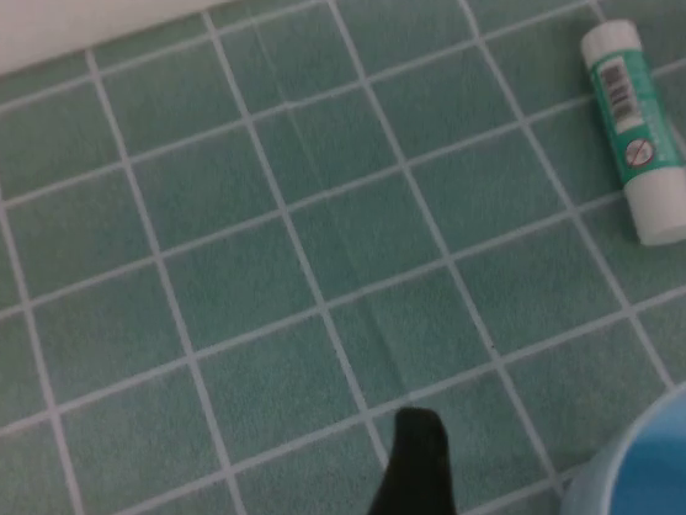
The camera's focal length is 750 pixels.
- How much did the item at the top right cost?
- The photo can't tell us its price.
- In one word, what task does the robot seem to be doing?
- Picking
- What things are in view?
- glue stick, blue round container, green gridded surface, dark gripper tip
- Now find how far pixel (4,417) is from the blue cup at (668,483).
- Roughly 23.1 cm.
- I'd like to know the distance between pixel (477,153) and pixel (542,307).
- Roughly 7.0 cm.
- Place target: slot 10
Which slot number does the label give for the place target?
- slot 10
